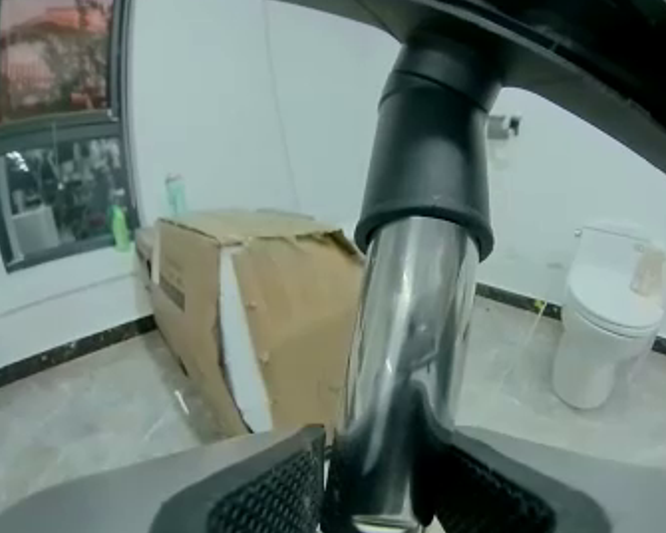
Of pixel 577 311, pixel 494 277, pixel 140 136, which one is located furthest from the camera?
pixel 494 277

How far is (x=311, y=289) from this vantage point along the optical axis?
2.248 ft

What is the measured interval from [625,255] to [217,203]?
6.512 feet

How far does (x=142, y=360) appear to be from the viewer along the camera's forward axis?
1268 millimetres

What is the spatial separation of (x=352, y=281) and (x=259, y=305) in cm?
27.7

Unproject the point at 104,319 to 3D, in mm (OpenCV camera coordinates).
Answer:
(-1137, 246, 1323)

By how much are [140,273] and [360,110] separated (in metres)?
1.801

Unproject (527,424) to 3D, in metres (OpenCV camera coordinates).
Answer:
(0.655, 0.548, 0.814)

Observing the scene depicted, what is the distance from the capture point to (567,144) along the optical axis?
1.209m

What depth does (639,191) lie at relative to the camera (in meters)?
1.001

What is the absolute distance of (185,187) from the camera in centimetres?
149.3

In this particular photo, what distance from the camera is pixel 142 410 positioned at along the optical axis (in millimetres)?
984

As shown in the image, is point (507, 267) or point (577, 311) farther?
point (507, 267)

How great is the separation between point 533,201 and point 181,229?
5.411 ft

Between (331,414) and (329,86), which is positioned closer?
(331,414)

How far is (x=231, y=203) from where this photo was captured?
1.677 meters

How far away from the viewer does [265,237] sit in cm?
60.9

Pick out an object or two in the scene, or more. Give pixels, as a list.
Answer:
- chrome wand (404, 313)
